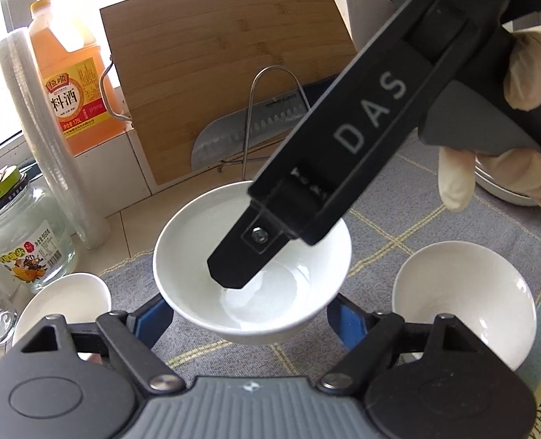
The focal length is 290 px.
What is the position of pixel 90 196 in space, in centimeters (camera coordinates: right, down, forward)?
(-23.2, -3.1, 32.4)

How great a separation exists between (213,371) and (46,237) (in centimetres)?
24.7

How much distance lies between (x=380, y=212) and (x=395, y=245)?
0.05 metres

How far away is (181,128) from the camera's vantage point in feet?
1.04

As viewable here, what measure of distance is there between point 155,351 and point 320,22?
47.4cm

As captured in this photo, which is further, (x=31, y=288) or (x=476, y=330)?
(x=31, y=288)

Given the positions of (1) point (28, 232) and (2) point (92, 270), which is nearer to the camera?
(1) point (28, 232)

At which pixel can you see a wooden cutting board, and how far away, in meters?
(227, 61), 0.326 meters

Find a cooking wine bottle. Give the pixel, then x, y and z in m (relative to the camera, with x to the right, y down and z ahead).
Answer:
(74,81), at (-0.253, -0.184, 0.286)

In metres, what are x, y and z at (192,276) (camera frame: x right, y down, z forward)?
(-0.045, 0.033, 0.163)

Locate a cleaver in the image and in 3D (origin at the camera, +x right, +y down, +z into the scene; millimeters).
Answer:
[255,132], at (-17, -108, 351)

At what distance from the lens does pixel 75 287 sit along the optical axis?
0.22m

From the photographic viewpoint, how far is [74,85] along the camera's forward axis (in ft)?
0.95

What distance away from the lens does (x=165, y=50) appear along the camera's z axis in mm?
293

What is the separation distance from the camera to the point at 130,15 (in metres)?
0.27

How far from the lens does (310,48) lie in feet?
1.21

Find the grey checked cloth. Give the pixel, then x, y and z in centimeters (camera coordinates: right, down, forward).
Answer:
(392, 214), at (13.4, -0.6, 30.2)

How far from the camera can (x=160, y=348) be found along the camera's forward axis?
209mm

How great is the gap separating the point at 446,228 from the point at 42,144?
1.497ft

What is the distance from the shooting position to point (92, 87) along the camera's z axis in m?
0.31

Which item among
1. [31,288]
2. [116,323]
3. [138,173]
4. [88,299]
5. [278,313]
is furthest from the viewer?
[138,173]

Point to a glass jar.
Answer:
(22, 230)

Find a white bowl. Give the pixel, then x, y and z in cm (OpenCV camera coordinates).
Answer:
[287,290], at (1.1, 4.4, 17.6)
